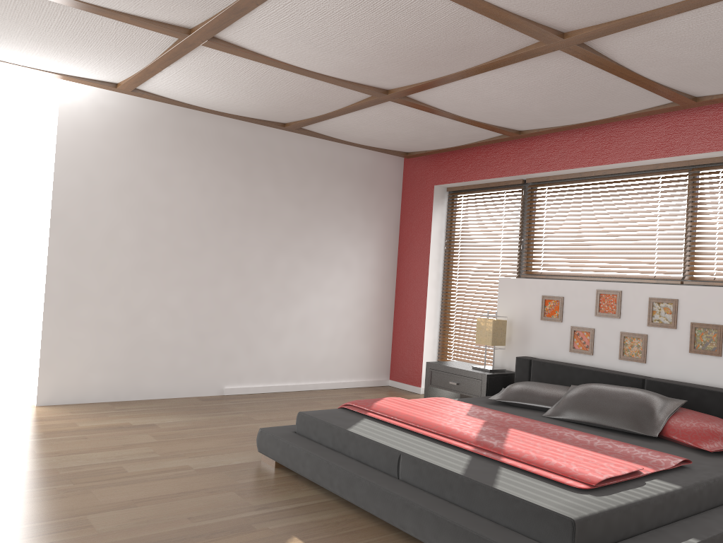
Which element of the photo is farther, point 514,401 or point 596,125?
point 596,125

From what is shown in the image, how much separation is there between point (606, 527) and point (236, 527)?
1483 mm

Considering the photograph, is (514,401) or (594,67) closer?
(594,67)

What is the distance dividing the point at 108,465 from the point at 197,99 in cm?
264

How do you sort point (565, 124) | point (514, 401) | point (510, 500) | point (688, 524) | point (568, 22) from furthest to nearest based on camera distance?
point (565, 124) → point (514, 401) → point (568, 22) → point (688, 524) → point (510, 500)

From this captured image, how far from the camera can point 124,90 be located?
4.58m

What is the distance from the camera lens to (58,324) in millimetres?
4722

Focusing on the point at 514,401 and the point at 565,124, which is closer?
the point at 514,401

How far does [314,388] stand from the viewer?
240 inches

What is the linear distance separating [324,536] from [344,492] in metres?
0.33

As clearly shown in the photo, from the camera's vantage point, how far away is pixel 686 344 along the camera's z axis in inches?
163

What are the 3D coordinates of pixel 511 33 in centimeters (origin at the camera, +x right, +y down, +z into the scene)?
(76, -120, 315)

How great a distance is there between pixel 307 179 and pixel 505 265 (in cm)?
204

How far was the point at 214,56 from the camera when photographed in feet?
12.4

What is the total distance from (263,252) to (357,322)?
4.26 ft

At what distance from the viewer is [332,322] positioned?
622cm

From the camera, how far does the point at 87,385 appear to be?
4856 millimetres

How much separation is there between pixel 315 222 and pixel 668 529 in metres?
4.24

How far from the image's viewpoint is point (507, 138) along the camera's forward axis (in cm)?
525

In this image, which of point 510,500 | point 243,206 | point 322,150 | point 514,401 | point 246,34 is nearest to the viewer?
point 510,500

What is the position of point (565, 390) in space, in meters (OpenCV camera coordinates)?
(1.36, 0.80, 4.19)

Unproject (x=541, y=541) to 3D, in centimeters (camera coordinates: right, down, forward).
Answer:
(65, 97, 225)

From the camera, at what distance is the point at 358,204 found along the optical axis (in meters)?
6.38
